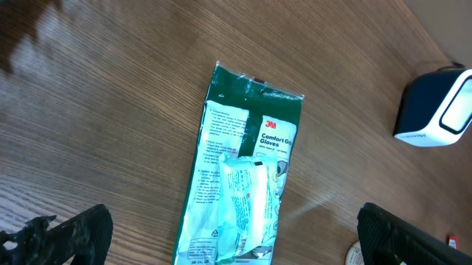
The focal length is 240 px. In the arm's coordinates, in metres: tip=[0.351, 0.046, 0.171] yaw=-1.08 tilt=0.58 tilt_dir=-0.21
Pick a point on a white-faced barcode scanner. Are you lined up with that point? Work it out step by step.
White-faced barcode scanner: pixel (435, 111)
Spot straight below the gripper: (168, 159)
Error right in the picture ≈ 0.379 m
Error up in the picture ≈ 0.064 m
Picture right, in the arm's axes = (cos(yaw), sin(yaw)) = (cos(-1.08), sin(-1.08)) = (0.471, -0.882)
Picture up, in the arm's axes = (-sin(yaw), cos(yaw)) = (0.882, 0.471)
Move = error right × picture right + error up × picture up = 0.379 × (0.471, -0.882) + 0.064 × (0.882, 0.471) = (0.235, -0.304) m
Goal = tip + move = (0.351, 0.046) + (0.235, -0.304) = (0.586, -0.258) m
Distance to move = √(0.235² + (-0.304)²) = 0.384 m
Lined up (within 0.02 m)? 0.384 ≥ 0.02, so no
